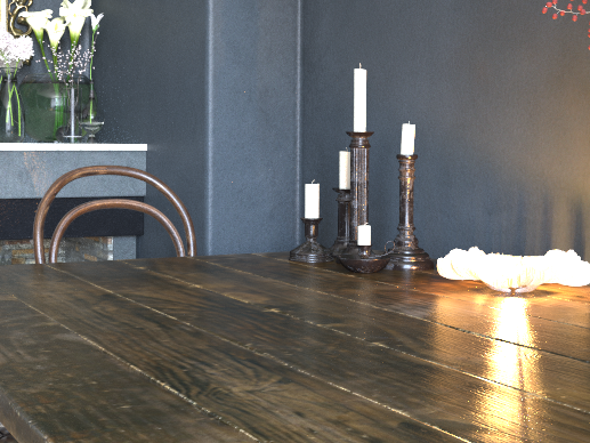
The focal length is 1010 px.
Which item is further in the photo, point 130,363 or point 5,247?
point 5,247

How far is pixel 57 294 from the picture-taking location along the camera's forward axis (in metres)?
1.66

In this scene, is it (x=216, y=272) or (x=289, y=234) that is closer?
(x=216, y=272)

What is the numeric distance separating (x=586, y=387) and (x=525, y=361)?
0.13 m

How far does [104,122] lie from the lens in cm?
366

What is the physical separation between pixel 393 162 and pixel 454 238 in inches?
12.0

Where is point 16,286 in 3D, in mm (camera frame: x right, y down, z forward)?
(-485, 112, 1743)

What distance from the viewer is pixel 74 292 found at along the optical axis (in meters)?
1.67

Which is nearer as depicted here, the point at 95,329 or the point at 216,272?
the point at 95,329

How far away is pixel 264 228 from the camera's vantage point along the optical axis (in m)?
2.97

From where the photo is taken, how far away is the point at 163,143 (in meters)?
3.15

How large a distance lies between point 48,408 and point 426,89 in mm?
1675

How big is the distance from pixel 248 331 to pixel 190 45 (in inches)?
68.9

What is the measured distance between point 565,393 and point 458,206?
52.7 inches

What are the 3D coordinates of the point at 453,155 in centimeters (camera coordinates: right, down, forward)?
(37, -15, 237)

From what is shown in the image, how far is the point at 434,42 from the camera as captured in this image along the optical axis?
2.42 metres

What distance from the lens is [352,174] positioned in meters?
2.12

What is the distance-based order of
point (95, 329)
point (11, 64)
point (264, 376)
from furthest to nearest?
point (11, 64) > point (95, 329) > point (264, 376)

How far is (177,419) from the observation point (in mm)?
920

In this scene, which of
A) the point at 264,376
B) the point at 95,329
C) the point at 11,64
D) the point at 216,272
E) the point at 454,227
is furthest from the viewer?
the point at 11,64

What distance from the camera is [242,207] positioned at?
2.93m

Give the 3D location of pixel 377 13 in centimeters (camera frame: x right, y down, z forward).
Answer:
(21, -54, 263)

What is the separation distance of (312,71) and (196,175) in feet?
1.48
